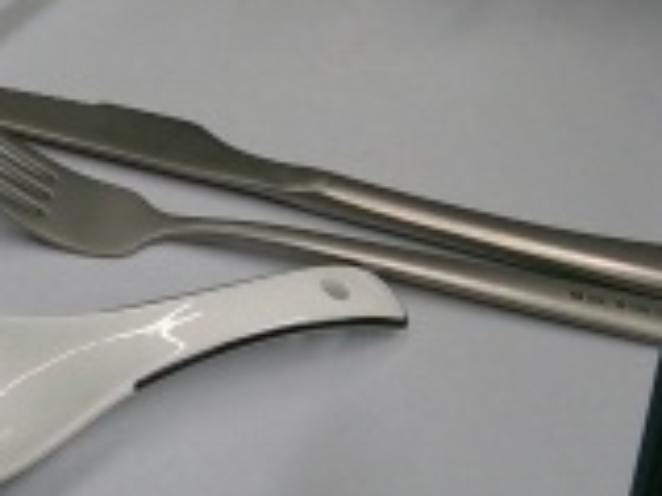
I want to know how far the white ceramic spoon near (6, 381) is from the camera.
It's about 159 millimetres away.
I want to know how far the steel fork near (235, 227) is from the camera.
It's about 204 millimetres away.
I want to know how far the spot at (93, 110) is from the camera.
It's about 221 millimetres away.
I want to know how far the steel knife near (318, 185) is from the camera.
It's about 220 millimetres away.
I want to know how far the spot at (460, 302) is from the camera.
It's about 214 millimetres away.
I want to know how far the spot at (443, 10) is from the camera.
It's about 309 millimetres away.
